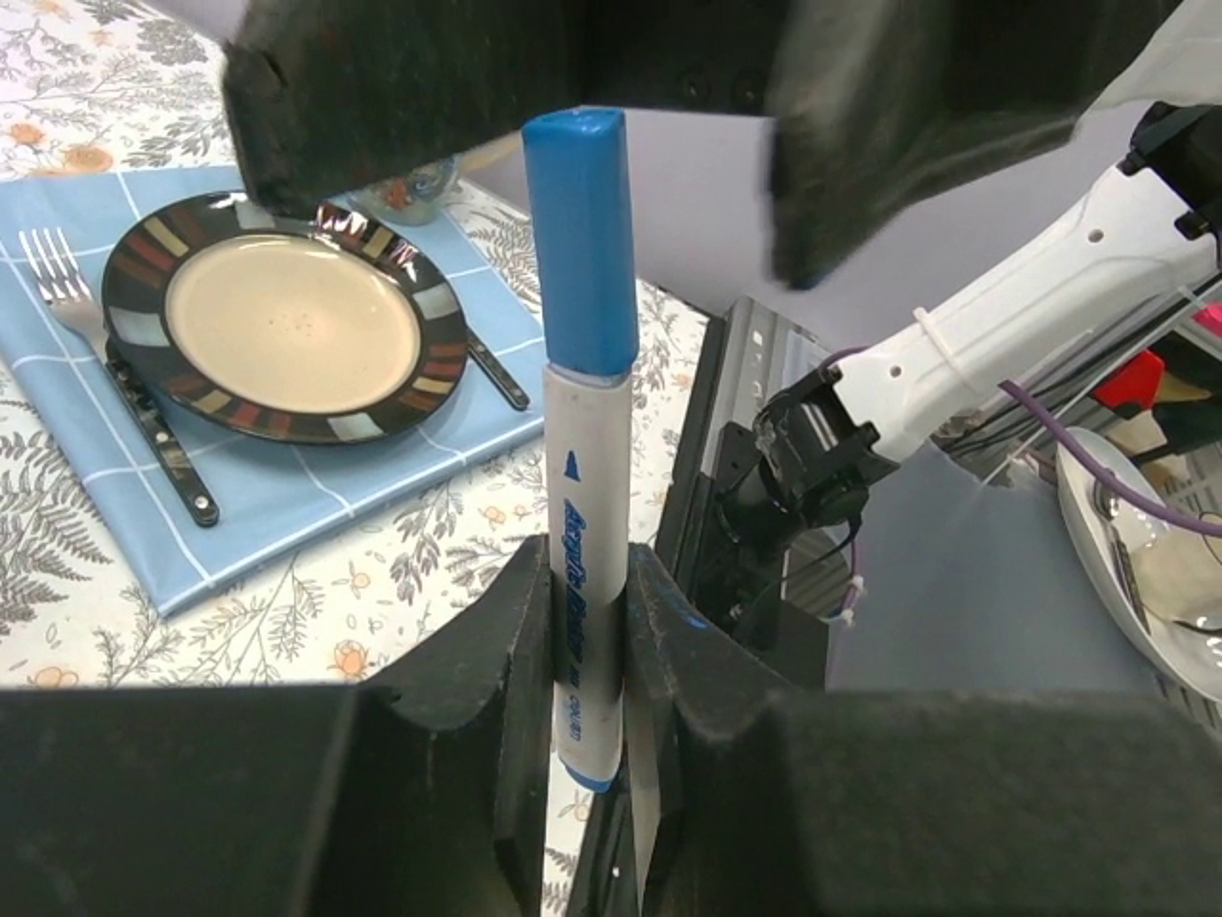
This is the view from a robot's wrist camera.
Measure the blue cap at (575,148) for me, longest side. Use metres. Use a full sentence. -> Physically, the blue cap at (575,148) is about 0.031 metres in length.
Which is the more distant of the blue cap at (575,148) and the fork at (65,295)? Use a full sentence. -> When the blue cap at (575,148) and the fork at (65,295) are compared by camera distance, the farther is the fork.
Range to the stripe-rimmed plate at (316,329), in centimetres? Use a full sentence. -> Along the camera's viewing axis, the stripe-rimmed plate at (316,329) is 50.3 centimetres out.
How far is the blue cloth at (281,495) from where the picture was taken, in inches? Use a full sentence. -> The blue cloth at (281,495) appears at a camera distance of 17.0 inches.
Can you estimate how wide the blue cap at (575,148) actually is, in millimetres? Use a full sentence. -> A gripper closing on the blue cap at (575,148) needs an opening of about 11 millimetres.
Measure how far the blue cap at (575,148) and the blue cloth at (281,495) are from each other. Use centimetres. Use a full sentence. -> Going straight from the blue cap at (575,148) to the blue cloth at (281,495) covers 39.7 centimetres.
